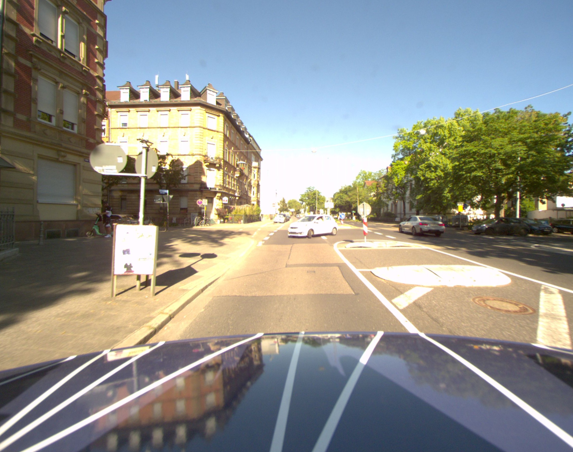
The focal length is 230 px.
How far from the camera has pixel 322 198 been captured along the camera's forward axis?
7866 centimetres

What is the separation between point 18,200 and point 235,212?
23.1 metres

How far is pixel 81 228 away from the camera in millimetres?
12340

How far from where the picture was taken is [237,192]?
4026 centimetres

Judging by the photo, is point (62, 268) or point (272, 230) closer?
point (62, 268)

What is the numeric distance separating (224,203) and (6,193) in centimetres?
2402

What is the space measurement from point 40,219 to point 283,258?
35.6 feet

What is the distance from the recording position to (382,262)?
7824 mm

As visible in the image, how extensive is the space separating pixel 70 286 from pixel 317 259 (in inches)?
261

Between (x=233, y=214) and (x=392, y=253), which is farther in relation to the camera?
(x=233, y=214)

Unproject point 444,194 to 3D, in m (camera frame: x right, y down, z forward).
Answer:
(21.66, -4.28, 30.36)

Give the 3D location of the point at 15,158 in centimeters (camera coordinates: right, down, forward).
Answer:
(-1063, -267, 984)

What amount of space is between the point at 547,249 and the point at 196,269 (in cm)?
1628

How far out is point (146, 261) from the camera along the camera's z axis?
426 centimetres

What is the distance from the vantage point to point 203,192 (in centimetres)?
3045

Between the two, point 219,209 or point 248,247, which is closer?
point 248,247

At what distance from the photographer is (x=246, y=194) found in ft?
150

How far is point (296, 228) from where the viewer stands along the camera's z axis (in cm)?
1435

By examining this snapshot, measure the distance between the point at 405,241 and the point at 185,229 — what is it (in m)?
20.6

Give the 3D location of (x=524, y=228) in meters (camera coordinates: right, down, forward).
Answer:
(18.55, 0.22, 16.94)

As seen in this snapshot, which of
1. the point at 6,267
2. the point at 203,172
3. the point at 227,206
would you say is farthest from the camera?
the point at 227,206

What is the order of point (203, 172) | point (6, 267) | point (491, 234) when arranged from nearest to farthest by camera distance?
point (6, 267)
point (491, 234)
point (203, 172)

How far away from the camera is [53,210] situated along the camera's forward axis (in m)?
11.3
